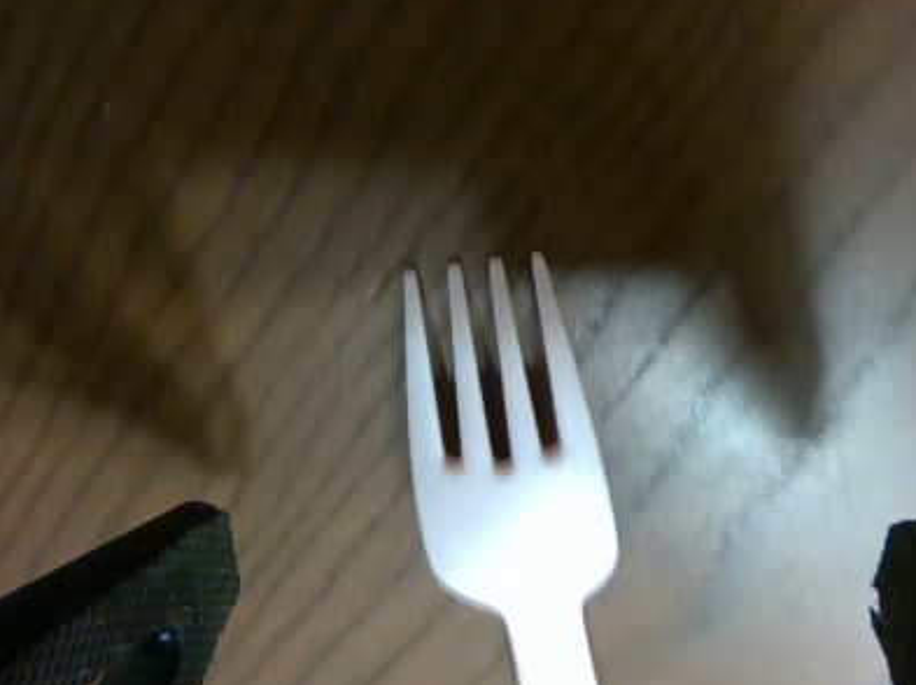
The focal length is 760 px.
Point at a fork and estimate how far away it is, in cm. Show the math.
Pixel: (513, 516)
Endpoints: (418, 507), (605, 476)
Apparent size = sqrt((605 - 418)^2 + (507 - 476)^2) = 190 px
Actual size: about 2.5 cm
Distance = focal length * actual size / apparent size = 760 * 2.5 / 190 = 10.0 cm
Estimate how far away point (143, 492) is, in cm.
10.4
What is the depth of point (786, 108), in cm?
8.3
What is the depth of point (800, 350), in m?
0.098
